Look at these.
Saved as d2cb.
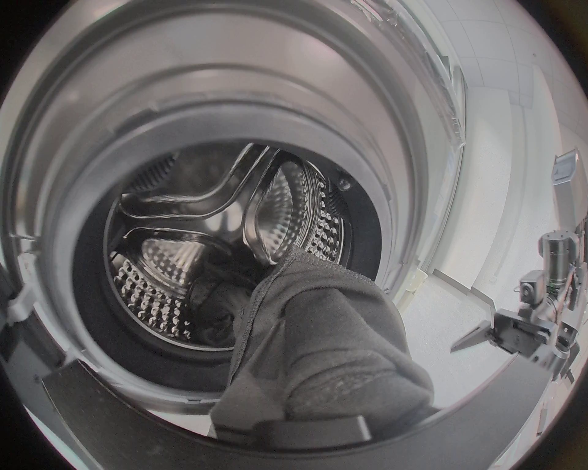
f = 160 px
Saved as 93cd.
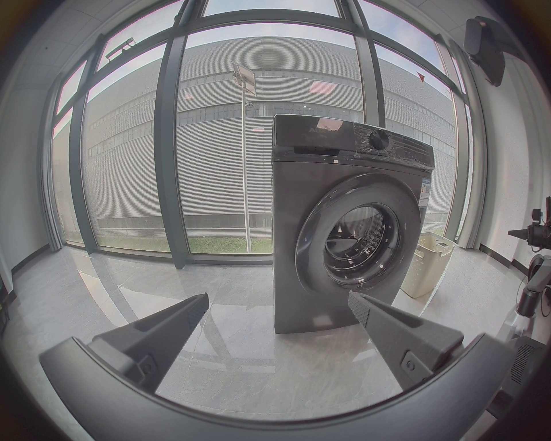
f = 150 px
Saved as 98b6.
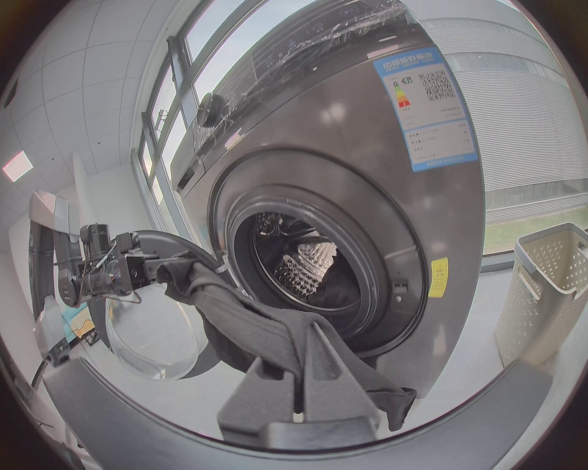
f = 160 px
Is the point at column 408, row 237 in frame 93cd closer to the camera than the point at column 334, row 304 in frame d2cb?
no
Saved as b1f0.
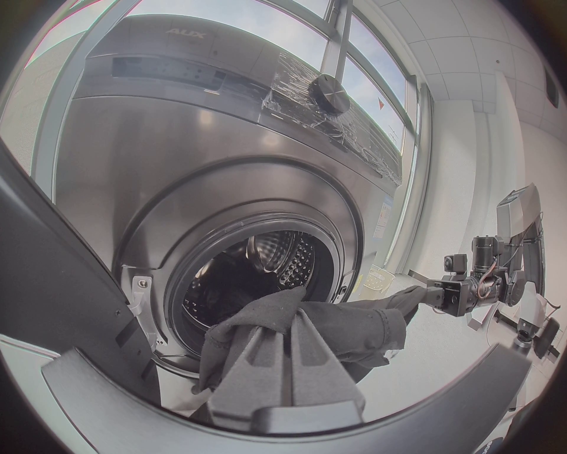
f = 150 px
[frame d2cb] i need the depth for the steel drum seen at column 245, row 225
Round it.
~15 inches
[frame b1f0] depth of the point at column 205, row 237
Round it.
~6 inches
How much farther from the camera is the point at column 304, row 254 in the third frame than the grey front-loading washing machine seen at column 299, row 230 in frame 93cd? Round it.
9 inches
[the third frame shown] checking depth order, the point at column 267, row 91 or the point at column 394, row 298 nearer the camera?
the point at column 267, row 91
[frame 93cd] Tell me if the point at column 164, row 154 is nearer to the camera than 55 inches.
yes
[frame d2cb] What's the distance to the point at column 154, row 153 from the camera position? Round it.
~2 inches
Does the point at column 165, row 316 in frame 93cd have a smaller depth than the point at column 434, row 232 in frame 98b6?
yes
